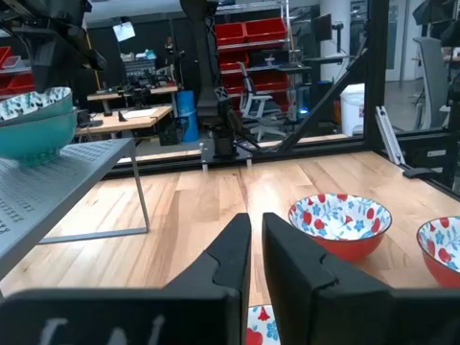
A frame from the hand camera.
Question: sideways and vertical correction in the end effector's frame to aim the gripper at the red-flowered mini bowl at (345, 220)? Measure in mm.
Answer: It's 148 mm right and 148 mm down.

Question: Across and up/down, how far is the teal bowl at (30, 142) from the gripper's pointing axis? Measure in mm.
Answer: Go 231 mm left and 26 mm down.

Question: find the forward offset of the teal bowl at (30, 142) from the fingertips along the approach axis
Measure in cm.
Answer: 23 cm more.

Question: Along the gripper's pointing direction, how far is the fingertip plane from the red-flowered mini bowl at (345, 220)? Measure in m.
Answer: 0.28 m forward.

